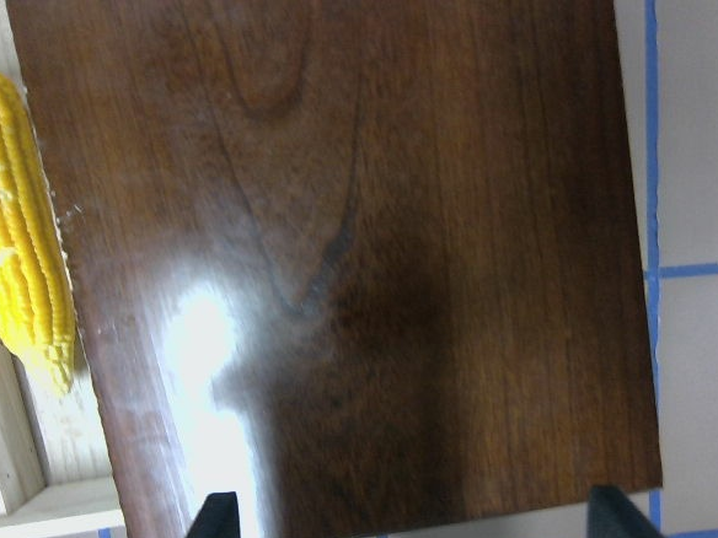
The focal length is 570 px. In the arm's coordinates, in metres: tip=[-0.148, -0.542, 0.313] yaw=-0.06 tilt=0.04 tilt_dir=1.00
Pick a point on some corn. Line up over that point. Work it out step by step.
Corn: pixel (19, 222)
Going straight down, the gripper lands at: (389, 403)
Gap right in the image ≈ -0.192 m
Gap up in the image ≈ 0.090 m
Image right, in the arm's axes = (cos(yaw), sin(yaw)) = (cos(-0.06), sin(-0.06)) = (0.998, -0.060)
Image up, in the arm's axes = (-sin(yaw), cos(yaw)) = (0.060, 0.998)
Move = gap right × image right + gap up × image up = -0.192 × (0.998, -0.060) + 0.090 × (0.060, 0.998) = (-0.186, 0.101) m
Target = tip + move = (-0.148, -0.542) + (-0.186, 0.101) = (-0.334, -0.441) m
Distance to move = √((-0.186)² + 0.101²) = 0.212 m
Lined up to begin with (within 0.02 m)? 0.212 ≥ 0.02, so no
